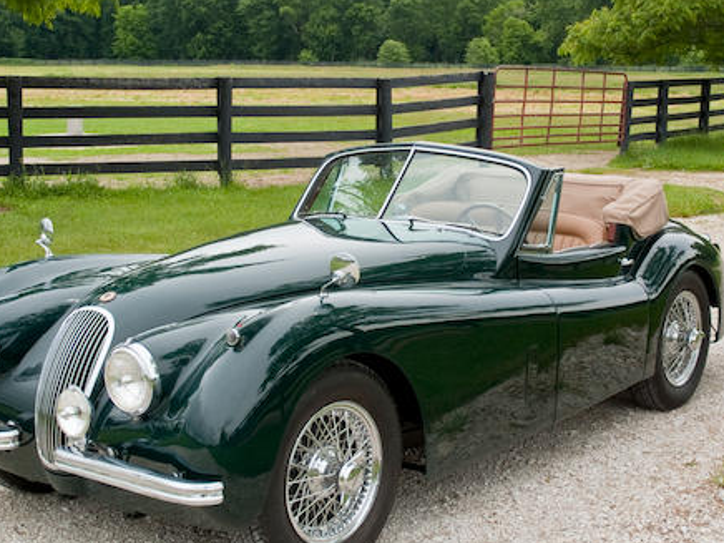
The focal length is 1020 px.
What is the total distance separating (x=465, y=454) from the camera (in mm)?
4285

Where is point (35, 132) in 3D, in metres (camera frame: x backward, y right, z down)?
(-30.29, -9.76, -4.17)

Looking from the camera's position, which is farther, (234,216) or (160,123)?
(160,123)

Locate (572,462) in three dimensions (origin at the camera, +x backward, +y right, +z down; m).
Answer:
(-5.01, 1.03, 0.94)

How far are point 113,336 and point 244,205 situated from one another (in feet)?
29.8

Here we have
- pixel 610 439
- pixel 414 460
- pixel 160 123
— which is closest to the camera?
pixel 414 460

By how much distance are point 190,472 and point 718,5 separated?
19.2m

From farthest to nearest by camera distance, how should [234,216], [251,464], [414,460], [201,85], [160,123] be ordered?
1. [160,123]
2. [201,85]
3. [234,216]
4. [414,460]
5. [251,464]

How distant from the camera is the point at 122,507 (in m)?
3.63

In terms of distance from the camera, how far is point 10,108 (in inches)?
516

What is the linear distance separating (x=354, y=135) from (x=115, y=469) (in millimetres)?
13102

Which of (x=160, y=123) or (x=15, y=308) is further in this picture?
(x=160, y=123)

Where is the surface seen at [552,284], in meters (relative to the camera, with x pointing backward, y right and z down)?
(-5.03, 0.94, 0.07)

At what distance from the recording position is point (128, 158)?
21.8m

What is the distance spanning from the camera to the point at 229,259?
4.45m

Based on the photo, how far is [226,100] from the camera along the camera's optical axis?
1455cm

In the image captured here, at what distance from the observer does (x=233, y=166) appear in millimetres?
15061

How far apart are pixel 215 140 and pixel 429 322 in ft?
37.2

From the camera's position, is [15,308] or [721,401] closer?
[15,308]

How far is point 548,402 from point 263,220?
7.33 metres

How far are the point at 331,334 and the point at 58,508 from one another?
1637mm

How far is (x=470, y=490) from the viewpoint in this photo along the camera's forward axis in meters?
4.64

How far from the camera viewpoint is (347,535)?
382 cm
